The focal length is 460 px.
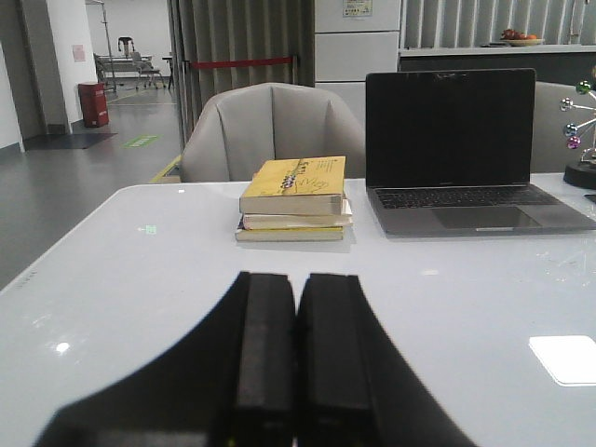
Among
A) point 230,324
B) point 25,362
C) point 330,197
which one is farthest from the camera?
point 330,197

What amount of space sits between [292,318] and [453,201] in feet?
2.303

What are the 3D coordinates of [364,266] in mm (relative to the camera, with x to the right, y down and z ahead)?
(82, 79, 566)

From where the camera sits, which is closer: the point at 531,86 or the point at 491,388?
the point at 491,388

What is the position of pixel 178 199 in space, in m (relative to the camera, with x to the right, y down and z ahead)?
(-0.217, -0.005, 0.825)

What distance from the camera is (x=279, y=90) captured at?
1195mm

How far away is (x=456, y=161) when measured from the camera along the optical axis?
2.708ft

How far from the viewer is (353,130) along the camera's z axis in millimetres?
1106

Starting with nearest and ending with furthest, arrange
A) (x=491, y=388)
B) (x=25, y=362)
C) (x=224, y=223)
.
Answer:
(x=491, y=388) < (x=25, y=362) < (x=224, y=223)

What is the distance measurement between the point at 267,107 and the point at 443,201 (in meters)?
0.591

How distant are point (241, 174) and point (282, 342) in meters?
1.082

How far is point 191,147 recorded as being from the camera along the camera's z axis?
107.3 centimetres

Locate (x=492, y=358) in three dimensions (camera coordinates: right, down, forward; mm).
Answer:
(169, 136, 403)

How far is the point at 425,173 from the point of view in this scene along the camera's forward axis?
32.61 inches

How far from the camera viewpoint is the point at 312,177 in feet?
2.319

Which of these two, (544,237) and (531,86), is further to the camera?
(531,86)

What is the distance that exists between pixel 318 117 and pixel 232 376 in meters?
1.110

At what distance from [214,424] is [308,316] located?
36 millimetres

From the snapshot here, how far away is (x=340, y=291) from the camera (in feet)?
0.350

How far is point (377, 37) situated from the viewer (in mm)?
3028

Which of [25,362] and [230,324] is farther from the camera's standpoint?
[25,362]

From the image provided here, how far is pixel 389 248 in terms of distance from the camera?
61.5 cm

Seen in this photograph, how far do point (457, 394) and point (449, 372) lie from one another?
24mm
